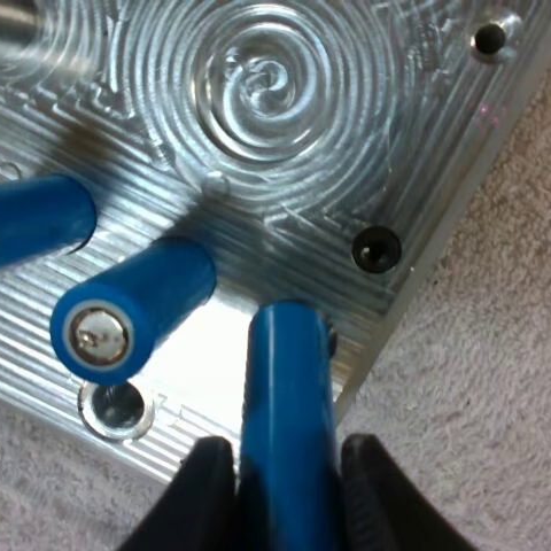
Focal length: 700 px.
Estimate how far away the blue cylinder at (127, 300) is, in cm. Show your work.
Actual span ≈ 1.6 cm
Endpoints: (101, 273), (165, 338)
Span in pixels = √((165 − 101)² + (338 − 273)²) = 91 px
Depth = focal length × actual span ÷ span in pixels = 700 × 1.6 ÷ 91 = 12.3 cm
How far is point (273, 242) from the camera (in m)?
0.154
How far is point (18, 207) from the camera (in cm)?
13.1
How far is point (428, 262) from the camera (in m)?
0.152
